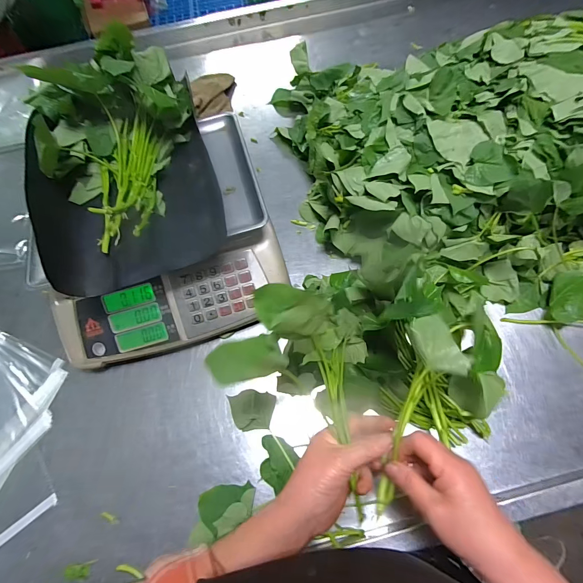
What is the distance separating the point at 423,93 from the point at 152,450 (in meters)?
0.669

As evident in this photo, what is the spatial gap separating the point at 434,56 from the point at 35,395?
0.864m

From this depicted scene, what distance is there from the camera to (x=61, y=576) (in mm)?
398

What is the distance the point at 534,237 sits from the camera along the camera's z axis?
0.474 m

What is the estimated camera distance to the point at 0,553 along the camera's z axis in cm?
40.7

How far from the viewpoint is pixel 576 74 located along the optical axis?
18.04 inches

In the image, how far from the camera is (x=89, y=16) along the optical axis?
1.809 m

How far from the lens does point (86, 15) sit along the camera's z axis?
1.843 m

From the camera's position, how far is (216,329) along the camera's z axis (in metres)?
0.491

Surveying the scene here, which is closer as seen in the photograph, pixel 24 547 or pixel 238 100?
pixel 24 547

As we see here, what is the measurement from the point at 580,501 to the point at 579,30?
2.157 ft

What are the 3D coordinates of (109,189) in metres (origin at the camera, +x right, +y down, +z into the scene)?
(-0.260, -0.146, 0.470)

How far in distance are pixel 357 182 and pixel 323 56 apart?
485 millimetres

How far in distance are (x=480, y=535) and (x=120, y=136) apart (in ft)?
2.050

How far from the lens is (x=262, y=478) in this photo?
16.64 inches

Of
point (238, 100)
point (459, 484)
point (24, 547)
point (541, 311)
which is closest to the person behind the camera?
point (459, 484)

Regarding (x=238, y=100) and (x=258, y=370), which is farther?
(x=238, y=100)

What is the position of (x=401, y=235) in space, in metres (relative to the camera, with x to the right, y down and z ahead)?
(0.157, -0.080, 0.468)

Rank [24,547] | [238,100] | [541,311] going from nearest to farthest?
[24,547]
[541,311]
[238,100]

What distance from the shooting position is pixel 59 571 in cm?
40.1

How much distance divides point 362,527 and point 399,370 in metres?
0.200

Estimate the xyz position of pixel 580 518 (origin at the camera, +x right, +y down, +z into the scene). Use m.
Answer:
(0.917, 0.722, 1.044)
